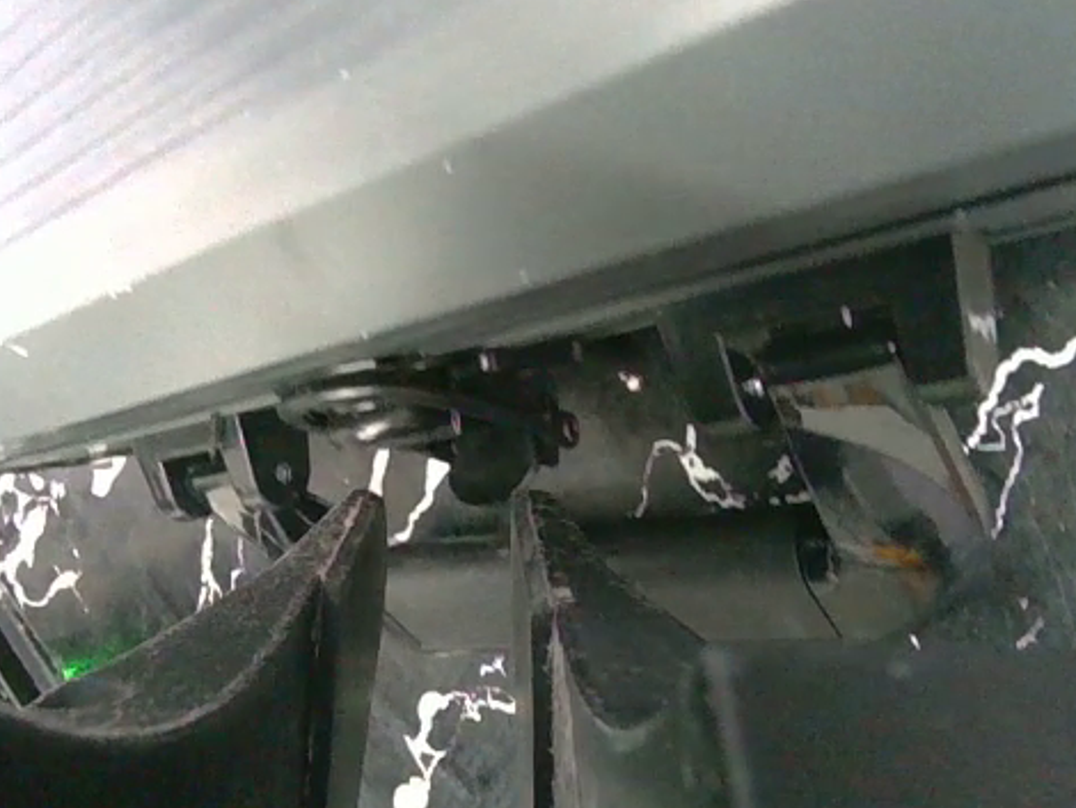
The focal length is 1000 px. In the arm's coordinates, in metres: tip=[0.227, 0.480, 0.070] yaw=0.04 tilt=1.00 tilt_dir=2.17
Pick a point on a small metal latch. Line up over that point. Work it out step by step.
Small metal latch: at (436, 406)
Spot straight below the gripper: (618, 471)
Gap right in the picture ≈ 0.005 m, ignoring height (the point only appears left of the landing spot because of the viewpoint)
Gap up in the picture ≈ 0.016 m
Picture right, in the arm's axes = (cos(yaw), sin(yaw)) = (cos(0.04), sin(0.04)) = (0.999, 0.040)
Picture up, in the arm's axes = (-sin(yaw), cos(yaw)) = (-0.040, 0.999)
Move = gap right * picture right + gap up * picture up = 0.005 * (0.999, 0.040) + 0.016 * (-0.040, 0.999) = (0.004, 0.016) m
Goal = tip + move = (0.227, 0.480) + (0.004, 0.016) = (0.231, 0.496) m
Distance to move = sqrt(0.004^2 + 0.016^2) = 0.016 m
Lined up already (within 0.02 m)? 0.016 < 0.02, so yes
